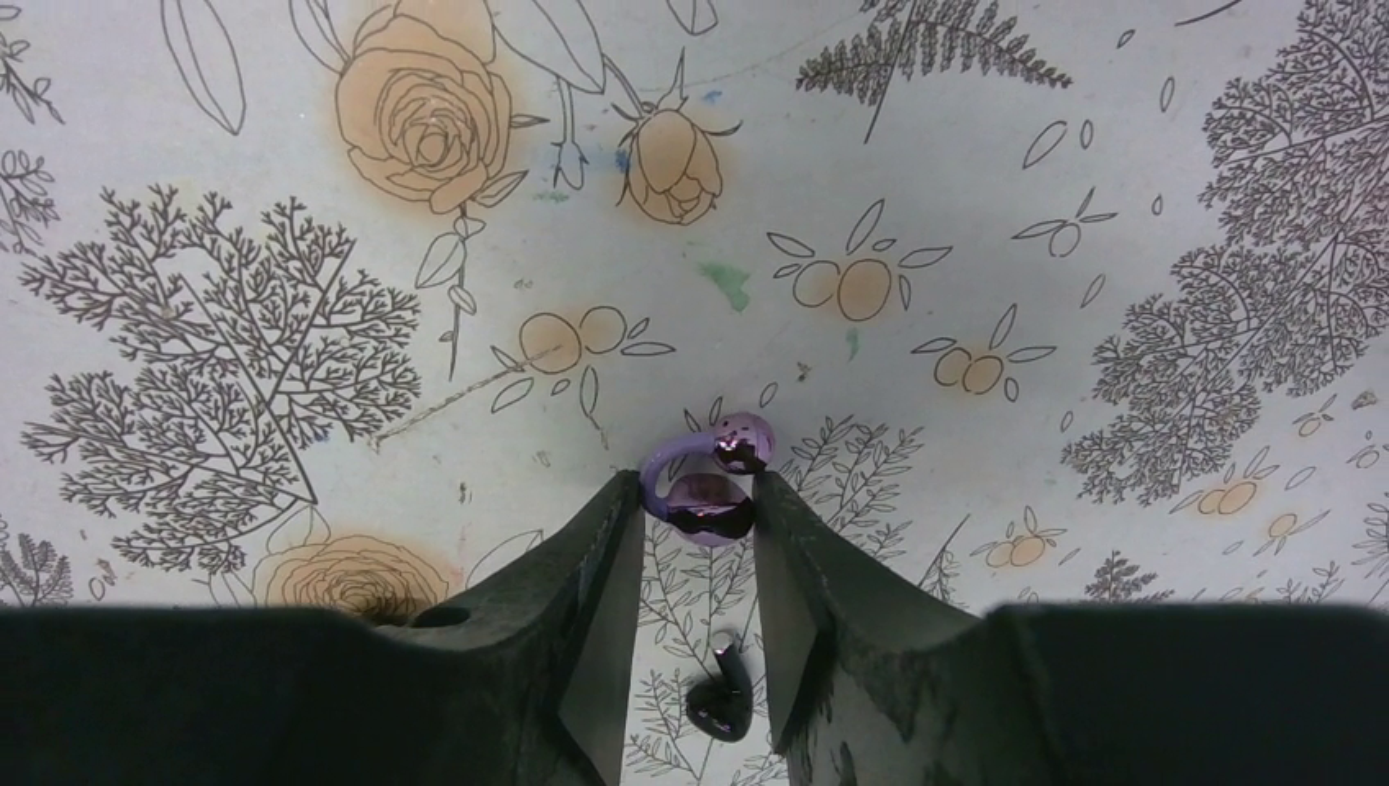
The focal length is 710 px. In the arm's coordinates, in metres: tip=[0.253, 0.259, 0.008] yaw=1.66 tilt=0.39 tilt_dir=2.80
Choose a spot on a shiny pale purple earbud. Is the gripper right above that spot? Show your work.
Shiny pale purple earbud: pixel (706, 508)
Where the gripper would land: (697, 488)
Offset right in the image: about 0.000 m
Offset up in the image: about 0.001 m
Image right, in the arm's axes = (cos(yaw), sin(yaw)) = (cos(1.66), sin(1.66)) = (-0.089, 0.996)
Image up, in the arm's axes = (-sin(yaw), cos(yaw)) = (-0.996, -0.089)
Move = offset right * image right + offset up * image up = 0.000 * (-0.089, 0.996) + 0.001 * (-0.996, -0.089) = (-0.001, 0.000) m
Target = tip + move = (0.253, 0.259) + (-0.001, 0.000) = (0.252, 0.259) m
Length of the move = sqrt((-0.001)^2 + 0.000^2) = 0.001 m
Lined up (within 0.02 m)? 0.001 < 0.02, so yes
